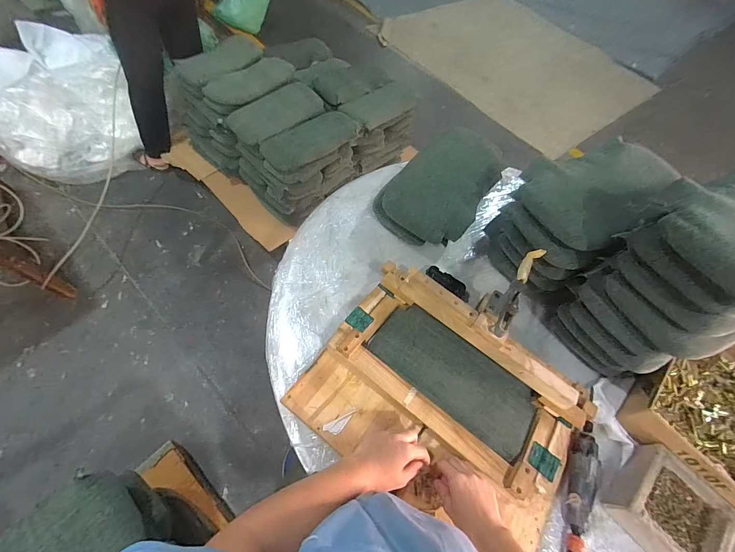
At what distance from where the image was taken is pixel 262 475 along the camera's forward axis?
4.178 feet

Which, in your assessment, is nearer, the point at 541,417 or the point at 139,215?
the point at 541,417

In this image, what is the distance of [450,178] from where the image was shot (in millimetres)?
985

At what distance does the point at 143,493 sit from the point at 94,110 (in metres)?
2.02

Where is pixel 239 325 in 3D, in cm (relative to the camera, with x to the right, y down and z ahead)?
(-58.9, 22.6, 155.0)

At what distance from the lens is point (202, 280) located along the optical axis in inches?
65.31

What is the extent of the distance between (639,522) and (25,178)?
2.65m

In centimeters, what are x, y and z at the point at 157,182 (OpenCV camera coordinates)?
(-121.6, -53.8, 195.5)

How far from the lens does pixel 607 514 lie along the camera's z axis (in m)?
0.66

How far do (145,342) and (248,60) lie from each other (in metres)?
1.44

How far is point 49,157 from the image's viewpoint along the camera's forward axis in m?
1.72

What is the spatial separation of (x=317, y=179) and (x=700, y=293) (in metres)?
1.40

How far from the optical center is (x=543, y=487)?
62.9cm

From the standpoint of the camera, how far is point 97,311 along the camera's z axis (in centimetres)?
150.2

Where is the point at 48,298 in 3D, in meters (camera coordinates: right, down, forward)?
(-1.401, 0.101, 1.480)

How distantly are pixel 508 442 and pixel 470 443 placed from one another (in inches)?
3.17

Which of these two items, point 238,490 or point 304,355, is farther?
point 238,490

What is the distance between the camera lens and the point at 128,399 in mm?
1339

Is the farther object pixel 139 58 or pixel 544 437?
pixel 139 58

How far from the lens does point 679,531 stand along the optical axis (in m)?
0.63

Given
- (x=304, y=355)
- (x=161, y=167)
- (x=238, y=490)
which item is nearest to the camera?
(x=304, y=355)

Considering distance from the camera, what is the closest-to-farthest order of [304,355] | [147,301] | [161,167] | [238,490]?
[304,355]
[238,490]
[147,301]
[161,167]

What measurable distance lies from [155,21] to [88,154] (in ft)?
2.54
